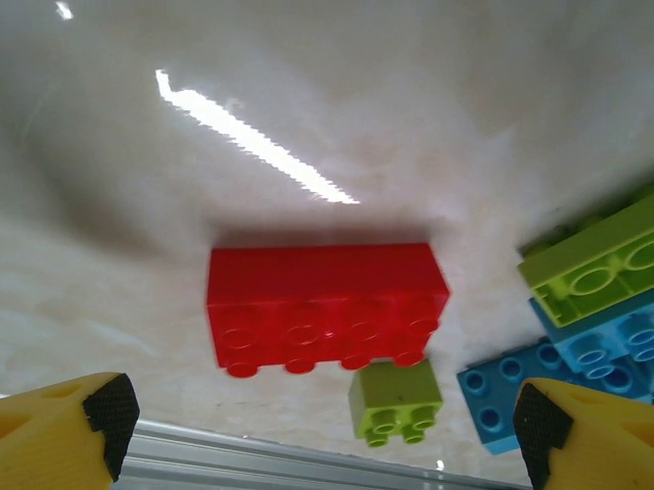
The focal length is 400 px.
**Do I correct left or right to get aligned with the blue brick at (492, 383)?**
To bring the tool in line with the blue brick at (492, 383), nudge it right.

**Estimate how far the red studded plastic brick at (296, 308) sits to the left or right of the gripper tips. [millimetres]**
Compared with the fingertips, the red studded plastic brick at (296, 308) sits off to the side by 7mm left.

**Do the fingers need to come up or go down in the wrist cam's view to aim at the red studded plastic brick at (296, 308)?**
To be aimed dead at the red studded plastic brick at (296, 308), I should move in my camera view up.

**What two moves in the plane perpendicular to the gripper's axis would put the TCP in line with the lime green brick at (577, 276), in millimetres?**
To line the gripper up with the lime green brick at (577, 276), it should move 75mm right and 13mm up.

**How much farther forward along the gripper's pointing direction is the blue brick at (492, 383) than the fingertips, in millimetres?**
The gripper's remaining advance to be level with the blue brick at (492, 383) is 60mm.

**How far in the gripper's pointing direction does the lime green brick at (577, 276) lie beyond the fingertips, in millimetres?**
Counting only the direction the gripper points, the lime green brick at (577, 276) is ahead of the jaw tips by 34mm.

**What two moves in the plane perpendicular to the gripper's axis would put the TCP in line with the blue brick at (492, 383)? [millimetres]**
The alignment correction needed for the blue brick at (492, 383) in the gripper frame is 73mm right and 56mm down.

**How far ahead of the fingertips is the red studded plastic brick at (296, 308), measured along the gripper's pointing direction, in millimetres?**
The axial distance from the jaws to the red studded plastic brick at (296, 308) is 16mm.

